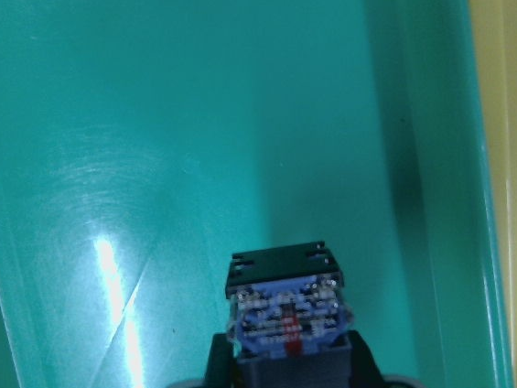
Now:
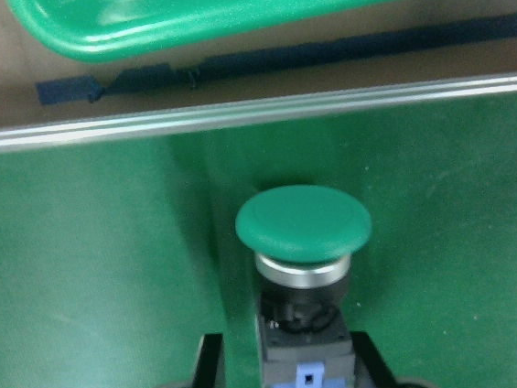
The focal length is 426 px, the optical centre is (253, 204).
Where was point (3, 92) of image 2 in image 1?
out of view
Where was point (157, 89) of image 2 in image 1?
out of view
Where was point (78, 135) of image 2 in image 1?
out of view
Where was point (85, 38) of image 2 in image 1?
out of view
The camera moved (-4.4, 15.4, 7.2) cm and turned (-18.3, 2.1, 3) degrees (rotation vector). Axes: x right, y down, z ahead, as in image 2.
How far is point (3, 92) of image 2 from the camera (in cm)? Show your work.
Same point in image 1: out of view, so can't triangulate
Depth by eye ≈ 18.6 cm
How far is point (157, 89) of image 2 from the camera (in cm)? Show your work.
Same point in image 1: out of view, so can't triangulate
Depth by eye ≈ 19.0 cm
